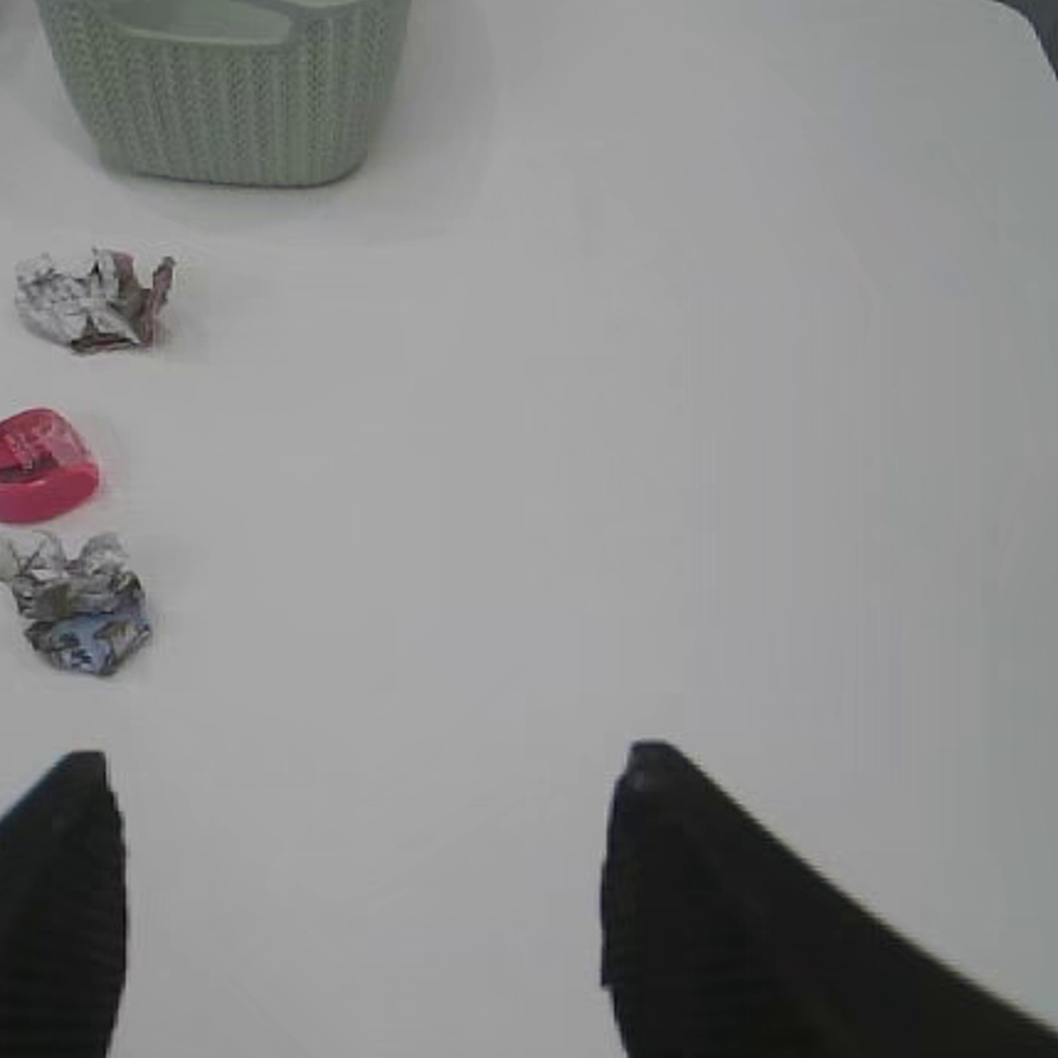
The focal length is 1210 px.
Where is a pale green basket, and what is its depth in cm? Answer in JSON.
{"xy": [223, 82], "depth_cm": 47.9}
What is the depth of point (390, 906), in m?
0.339
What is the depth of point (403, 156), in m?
0.548
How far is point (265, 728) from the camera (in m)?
0.371
